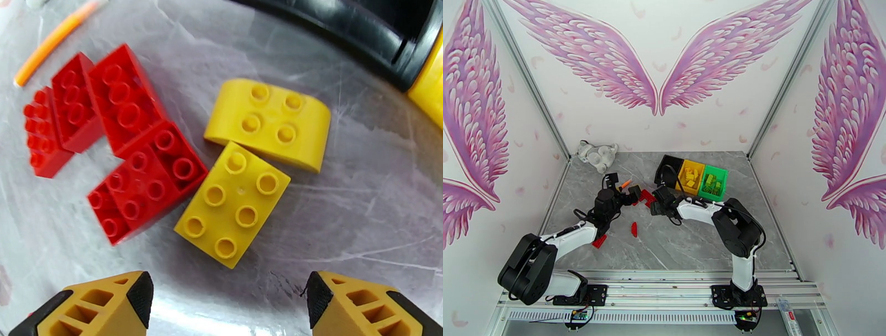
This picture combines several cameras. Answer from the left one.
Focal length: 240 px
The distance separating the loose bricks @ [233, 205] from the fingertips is 35 millimeters.
